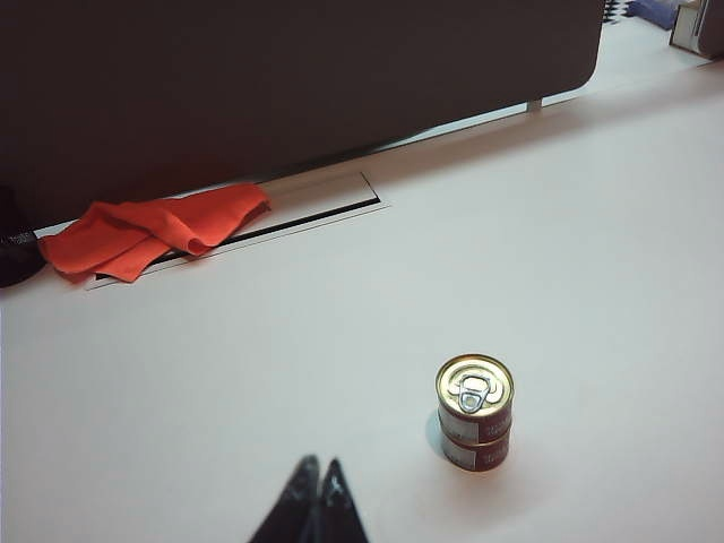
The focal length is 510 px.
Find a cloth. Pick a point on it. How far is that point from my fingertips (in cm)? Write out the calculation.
Where the fingertips would meet: pixel (321, 478), depth ~ 9.5 cm
Cloth: pixel (117, 238), depth ~ 69.3 cm
Forward = object depth - fingertip depth = 69.3 - 9.5 = 59.8 cm
Right of the fingertips ~ -33.3 cm
Down from the fingertips ~ -8.5 cm
Distance = sqrt(forward**2 + right**2 + down**2) = sqrt(59.8**2 + (-33.3)**2 + (-8.5)**2) = 69.0 cm
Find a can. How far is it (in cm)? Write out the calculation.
Position in the image: (473, 384)
Edge pixels: (474, 354), (474, 444)
Size in the image = 444 - 354 = 90 px
Actual size ~ 6.3 cm
Distance = focal length * actual size / size in the image = 510 * 6.3 / 90 = 35.7 cm
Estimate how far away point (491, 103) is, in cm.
81.1
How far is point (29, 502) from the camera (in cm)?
41.8
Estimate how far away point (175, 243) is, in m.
0.650
